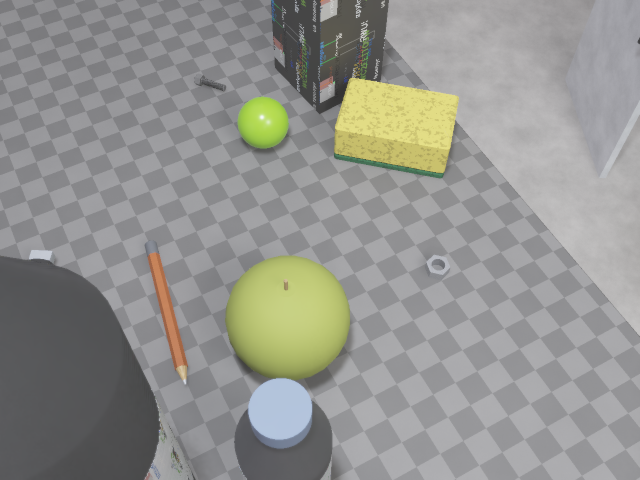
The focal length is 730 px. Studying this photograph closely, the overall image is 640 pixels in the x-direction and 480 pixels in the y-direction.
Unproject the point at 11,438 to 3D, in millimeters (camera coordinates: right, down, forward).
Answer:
(-97, 63, 229)

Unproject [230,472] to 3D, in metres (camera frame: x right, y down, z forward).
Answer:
(-0.058, 0.150, 0.469)

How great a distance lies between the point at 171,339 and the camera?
0.511 meters

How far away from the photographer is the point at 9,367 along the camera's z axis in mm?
222

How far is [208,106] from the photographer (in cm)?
64.7

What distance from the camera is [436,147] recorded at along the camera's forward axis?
573mm

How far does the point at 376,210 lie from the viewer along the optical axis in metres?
0.585

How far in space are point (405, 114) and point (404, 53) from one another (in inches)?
44.82

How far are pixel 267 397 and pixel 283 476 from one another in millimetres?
45

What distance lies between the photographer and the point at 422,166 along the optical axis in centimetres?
59.5

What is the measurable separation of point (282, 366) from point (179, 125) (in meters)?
0.271

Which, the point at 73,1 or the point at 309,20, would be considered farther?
the point at 73,1

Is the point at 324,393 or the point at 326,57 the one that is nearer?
the point at 324,393

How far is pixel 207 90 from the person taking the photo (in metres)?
0.658

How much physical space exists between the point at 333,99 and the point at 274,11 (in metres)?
0.089

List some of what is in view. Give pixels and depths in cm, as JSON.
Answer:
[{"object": "pencil", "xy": [167, 310], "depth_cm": 52.4}, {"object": "bottle", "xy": [283, 435], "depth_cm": 33.4}]

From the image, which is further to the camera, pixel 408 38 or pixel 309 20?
pixel 408 38

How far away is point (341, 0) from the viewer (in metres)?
0.554
